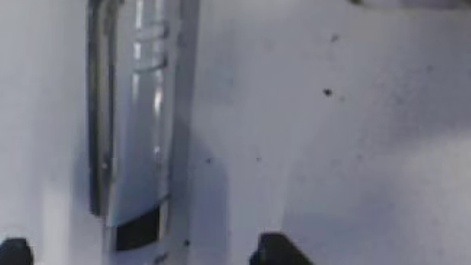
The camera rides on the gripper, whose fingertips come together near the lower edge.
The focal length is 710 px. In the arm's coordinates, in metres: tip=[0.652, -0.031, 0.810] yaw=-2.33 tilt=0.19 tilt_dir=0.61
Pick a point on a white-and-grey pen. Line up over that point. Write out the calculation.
White-and-grey pen: pixel (135, 3)
Spot straight below the gripper: (136, 254)
Gap right in the image: about 0.000 m
Gap up in the image: about 0.042 m
Image right, in the arm's axes = (cos(yaw), sin(yaw)) = (cos(-2.33), sin(-2.33)) = (-0.688, -0.725)
Image up, in the arm's axes = (-sin(yaw), cos(yaw)) = (0.725, -0.688)
Move = gap right * image right + gap up * image up = 0.000 * (-0.688, -0.725) + 0.042 * (0.725, -0.688) = (0.030, -0.029) m
Goal = tip + move = (0.652, -0.031) + (0.030, -0.029) = (0.682, -0.060) m
Distance to move = sqrt(0.030^2 + (-0.029)^2) = 0.042 m
Lined up to begin with (within 0.02 m)? 0.042 >= 0.02, so no
